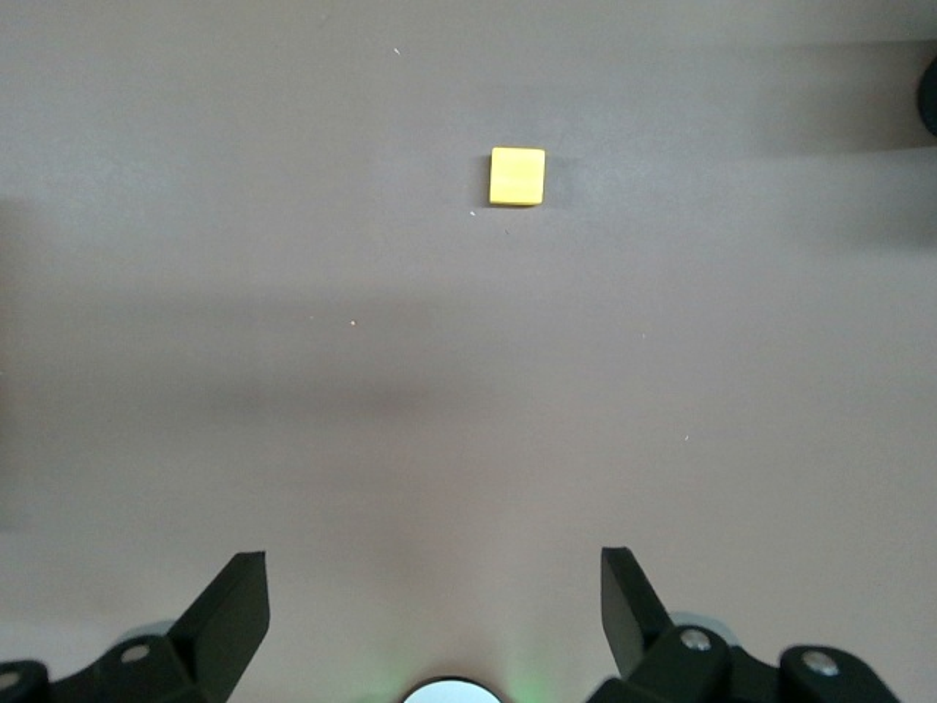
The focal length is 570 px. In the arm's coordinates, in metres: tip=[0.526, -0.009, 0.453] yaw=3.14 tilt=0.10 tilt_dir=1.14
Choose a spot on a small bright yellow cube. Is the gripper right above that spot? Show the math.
Small bright yellow cube: at (519, 169)
Going straight down, the gripper lands at: (475, 321)
Gap right in the image: about 0.044 m
Gap up in the image: about 0.150 m
Image right, in the arm's axes = (cos(yaw), sin(yaw)) = (cos(3.14), sin(3.14)) = (-1.000, 0.002)
Image up, in the arm's axes = (-sin(yaw), cos(yaw)) = (-0.002, -1.000)
Move = gap right * image right + gap up * image up = 0.044 * (-1.000, 0.002) + 0.150 * (-0.002, -1.000) = (-0.044, -0.150) m
Goal = tip + move = (0.526, -0.009) + (-0.044, -0.150) = (0.482, -0.159) m
Distance to move = sqrt((-0.044)^2 + (-0.150)^2) = 0.156 m
Lined up (within 0.02 m)? 0.156 >= 0.02, so no
